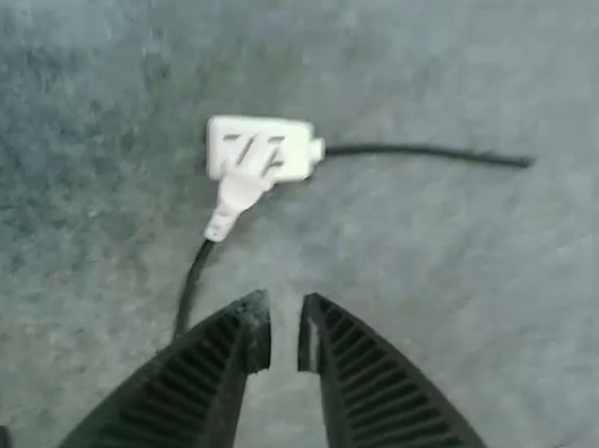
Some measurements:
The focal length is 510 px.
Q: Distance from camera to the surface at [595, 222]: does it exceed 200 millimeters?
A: yes
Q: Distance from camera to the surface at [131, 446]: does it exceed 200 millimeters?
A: no
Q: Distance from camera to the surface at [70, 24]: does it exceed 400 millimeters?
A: no
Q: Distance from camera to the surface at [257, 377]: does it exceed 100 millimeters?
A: yes
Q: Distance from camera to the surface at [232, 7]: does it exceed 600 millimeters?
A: no
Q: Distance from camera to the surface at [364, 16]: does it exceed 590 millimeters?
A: no
